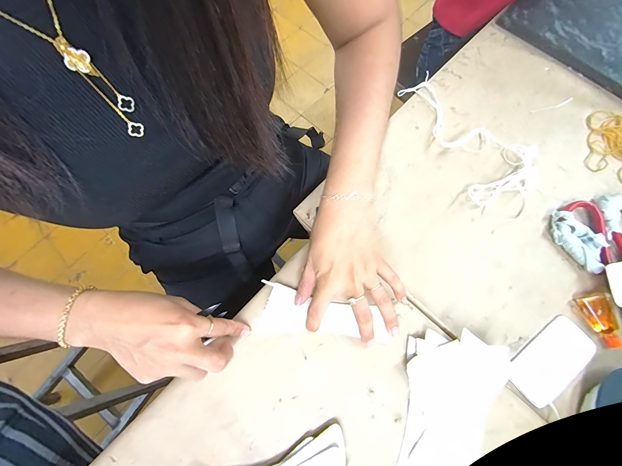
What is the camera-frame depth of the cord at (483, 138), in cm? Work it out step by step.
Opposite edges: (397, 93), (534, 176)
Physical size across the view ≈ 23.9 cm
Size in pixels = √((534 − 397)² + (176 − 93)²) = 160 px
Focal length ≈ 280 px
Depth = focal length × physical size / size in pixels = 280 × 23.9 / 160 = 41.8 cm
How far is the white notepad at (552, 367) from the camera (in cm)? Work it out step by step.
Opposite edges: (582, 330), (520, 393)
Physical size across the view ≈ 10.5 cm
Size in pixels = √((582 − 520)² + (393 − 330)²) = 88 px
Depth = focal length × physical size / size in pixels = 280 × 10.5 / 88 = 33.4 cm
